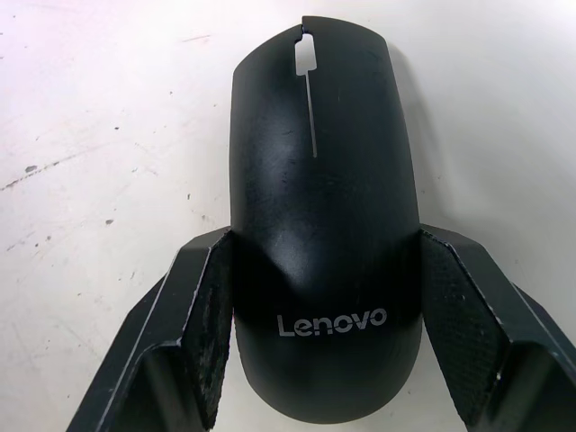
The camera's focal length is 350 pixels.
The point at column 405, row 372 lies at roughly 0.086 m from the camera.
The camera's distance to the mouse cover at column 319, row 207 comes out to 0.084 m.
The estimated depth of the point at column 407, row 82 from the camera is 0.126 m.
